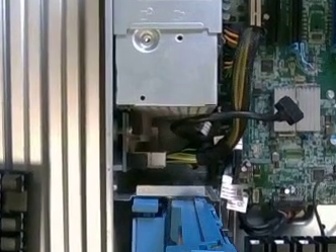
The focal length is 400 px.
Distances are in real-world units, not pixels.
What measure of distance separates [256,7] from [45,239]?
314 millimetres

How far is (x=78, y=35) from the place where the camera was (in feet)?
1.383

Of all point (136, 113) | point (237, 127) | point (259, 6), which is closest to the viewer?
point (136, 113)

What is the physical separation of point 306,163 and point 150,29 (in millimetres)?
225

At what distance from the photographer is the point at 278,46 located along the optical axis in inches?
15.51

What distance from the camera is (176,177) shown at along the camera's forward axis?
323mm

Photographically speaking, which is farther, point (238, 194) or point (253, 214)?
point (253, 214)

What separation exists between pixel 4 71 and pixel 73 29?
0.279 ft

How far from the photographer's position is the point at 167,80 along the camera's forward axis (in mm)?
248

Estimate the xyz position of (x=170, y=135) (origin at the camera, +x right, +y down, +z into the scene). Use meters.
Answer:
(0.003, 0.009, 0.381)

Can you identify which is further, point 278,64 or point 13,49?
point 13,49

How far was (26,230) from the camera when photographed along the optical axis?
397 millimetres

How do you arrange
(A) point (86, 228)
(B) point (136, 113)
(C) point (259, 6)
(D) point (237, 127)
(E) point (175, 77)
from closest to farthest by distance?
(E) point (175, 77), (B) point (136, 113), (D) point (237, 127), (C) point (259, 6), (A) point (86, 228)

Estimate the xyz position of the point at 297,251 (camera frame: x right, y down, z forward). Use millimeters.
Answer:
(106, 102, 314)

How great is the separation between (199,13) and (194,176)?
14.2cm

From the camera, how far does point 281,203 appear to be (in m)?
0.386

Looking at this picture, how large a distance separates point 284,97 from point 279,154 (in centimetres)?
7.3

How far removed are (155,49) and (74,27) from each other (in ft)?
0.662

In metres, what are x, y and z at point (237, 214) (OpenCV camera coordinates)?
(0.069, 0.088, 0.389)

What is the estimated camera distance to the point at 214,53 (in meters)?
0.248

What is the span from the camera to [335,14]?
38.7 centimetres

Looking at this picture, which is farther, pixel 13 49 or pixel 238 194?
pixel 13 49

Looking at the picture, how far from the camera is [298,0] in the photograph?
0.385 meters
